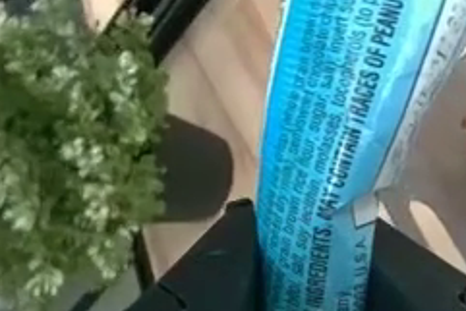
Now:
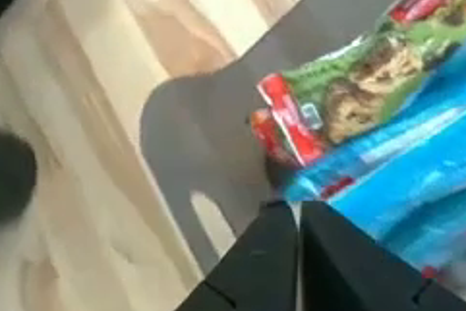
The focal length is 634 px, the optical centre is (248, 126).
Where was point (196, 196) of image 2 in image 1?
[413, 201]
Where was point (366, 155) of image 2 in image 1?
out of view
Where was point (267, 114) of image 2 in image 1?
out of view
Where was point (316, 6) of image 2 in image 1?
out of view
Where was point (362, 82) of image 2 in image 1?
out of view
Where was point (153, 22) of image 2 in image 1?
hidden
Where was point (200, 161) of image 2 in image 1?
[415, 168]
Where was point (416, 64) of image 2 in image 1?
out of view
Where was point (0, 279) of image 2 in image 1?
hidden
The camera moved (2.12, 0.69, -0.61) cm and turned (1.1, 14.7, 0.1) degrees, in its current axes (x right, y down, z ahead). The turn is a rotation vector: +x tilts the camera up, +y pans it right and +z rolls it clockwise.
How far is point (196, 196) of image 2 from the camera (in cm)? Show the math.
Match in image 1: (413, 201)
Lens distortion: small
With the camera's turn undone = (413, 201) rotated by (-1.1, -14.7, -0.1) degrees = (247, 211)
Shift in x = 247 - 196 = 51 px
Pixels from centre = 247 - 248 = -1 px
Depth = (focal length * move right - pixels from centre * move ahead) / shift = (634 * 2.12 - (-1) * (-0.61)) / 51 = (1344.08 - 0.61) / 51 = 1343.47 / 51 = 26.3 cm
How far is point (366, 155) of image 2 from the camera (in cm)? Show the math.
Match in image 1: out of view, so can't triangulate
Depth ~ 25.3 cm
